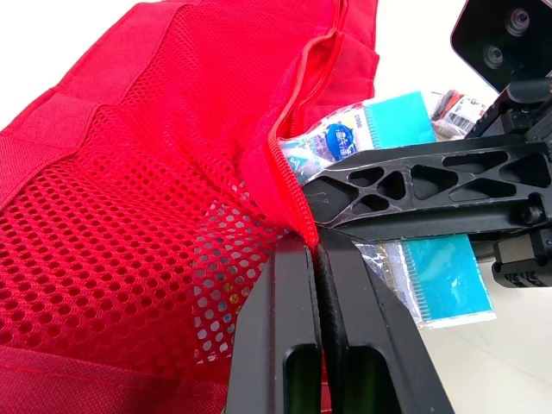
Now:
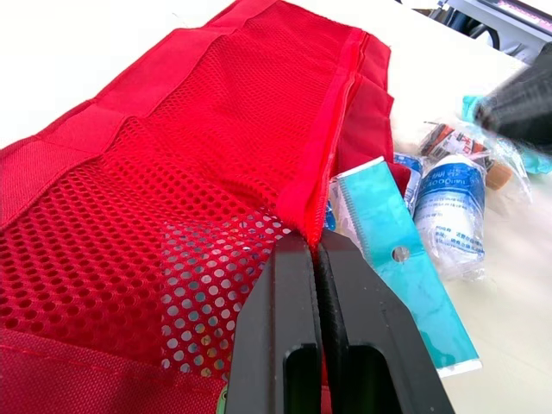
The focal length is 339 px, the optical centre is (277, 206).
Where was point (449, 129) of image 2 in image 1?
[459, 95]
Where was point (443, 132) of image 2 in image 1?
[454, 97]
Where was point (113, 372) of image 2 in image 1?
on the gripper
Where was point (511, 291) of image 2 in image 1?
hidden
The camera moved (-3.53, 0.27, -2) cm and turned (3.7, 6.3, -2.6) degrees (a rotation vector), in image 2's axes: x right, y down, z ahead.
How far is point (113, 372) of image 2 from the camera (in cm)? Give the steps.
Same point in image 1: it moves with the camera, so can't triangulate
Depth by eye ≈ 8.1 cm
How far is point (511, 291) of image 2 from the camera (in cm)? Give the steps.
Same point in image 1: hidden, so can't triangulate
Depth by eye ≈ 20.1 cm
